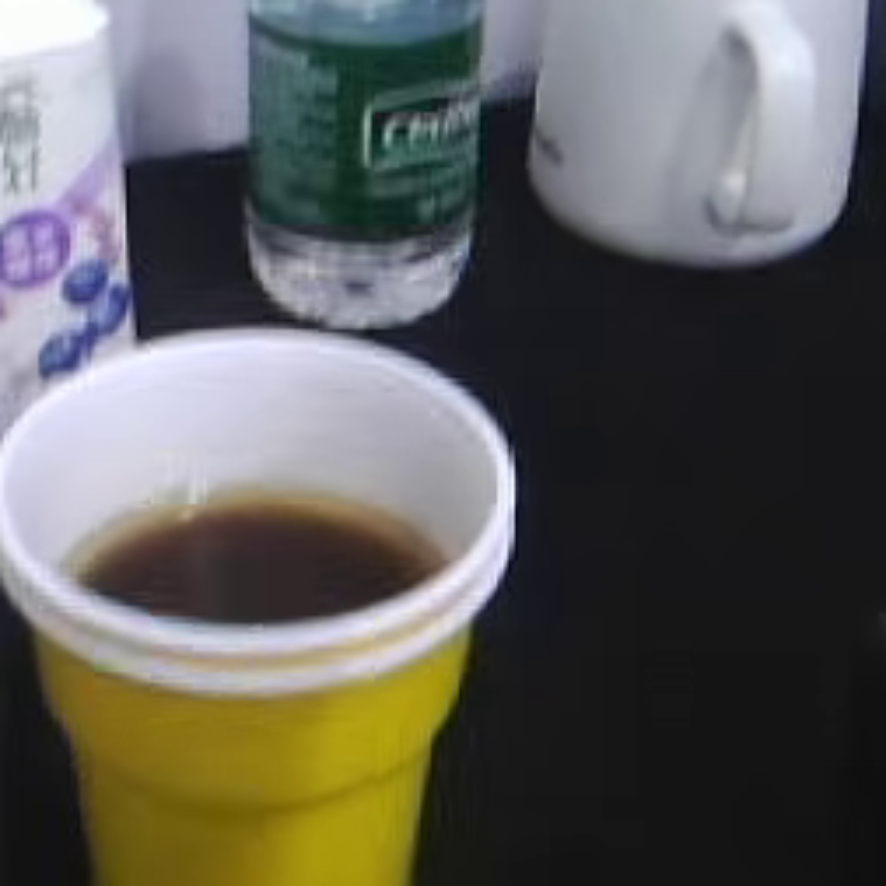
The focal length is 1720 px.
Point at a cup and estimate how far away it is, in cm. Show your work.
Position in the image: (253, 758)
Endpoints: (63, 731), (477, 611)
Apparent span = √((477 − 63)² + (731 − 611)²) = 431 px
Actual span ≈ 5.7 cm
Distance = focal length × actual span ÷ apparent span = 1720 × 5.7 ÷ 431 = 22.7 cm
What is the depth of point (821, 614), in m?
0.332
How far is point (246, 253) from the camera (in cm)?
45.8
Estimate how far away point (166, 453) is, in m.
0.257
